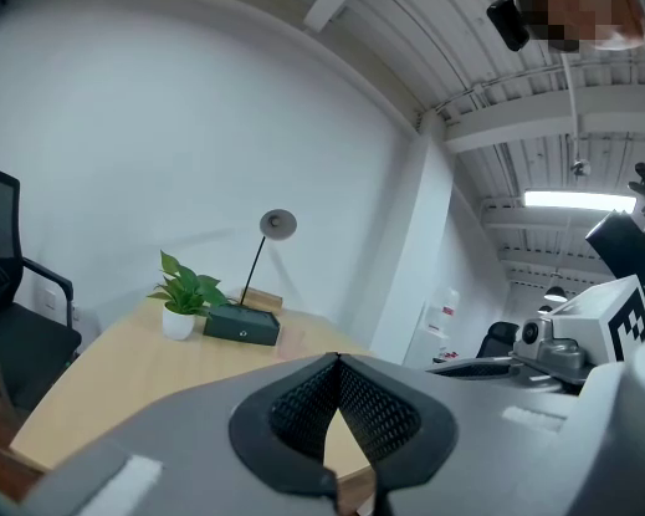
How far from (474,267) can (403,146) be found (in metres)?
2.471

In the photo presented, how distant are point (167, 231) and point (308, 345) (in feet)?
2.960

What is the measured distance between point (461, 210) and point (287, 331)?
284.1 cm

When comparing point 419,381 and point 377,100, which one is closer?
point 419,381

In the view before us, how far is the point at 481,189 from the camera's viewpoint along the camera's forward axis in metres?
2.302

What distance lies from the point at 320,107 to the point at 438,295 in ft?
6.402

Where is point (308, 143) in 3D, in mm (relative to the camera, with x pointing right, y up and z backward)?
(-97, 755, -1141)

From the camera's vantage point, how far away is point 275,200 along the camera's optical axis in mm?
1091

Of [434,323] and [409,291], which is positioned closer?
[409,291]

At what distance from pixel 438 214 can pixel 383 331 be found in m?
1.152

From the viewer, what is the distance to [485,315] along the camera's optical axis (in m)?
3.309

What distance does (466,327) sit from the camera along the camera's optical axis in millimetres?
2801

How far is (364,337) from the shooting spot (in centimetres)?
131.0

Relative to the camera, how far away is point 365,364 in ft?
0.295

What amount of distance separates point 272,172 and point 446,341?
2046mm

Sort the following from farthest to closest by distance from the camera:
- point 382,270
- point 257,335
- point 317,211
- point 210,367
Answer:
1. point 382,270
2. point 317,211
3. point 257,335
4. point 210,367

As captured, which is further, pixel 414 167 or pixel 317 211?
pixel 414 167

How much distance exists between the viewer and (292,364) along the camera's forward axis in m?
0.093

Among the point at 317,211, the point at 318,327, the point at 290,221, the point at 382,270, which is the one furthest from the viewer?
the point at 382,270

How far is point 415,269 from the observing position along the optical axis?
1409 mm

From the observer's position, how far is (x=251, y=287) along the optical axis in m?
1.067

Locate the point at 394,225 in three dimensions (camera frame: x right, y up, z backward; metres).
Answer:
(0.584, 0.268, -1.456)

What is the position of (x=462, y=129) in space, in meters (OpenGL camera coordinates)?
(1.346, 1.283, -1.364)
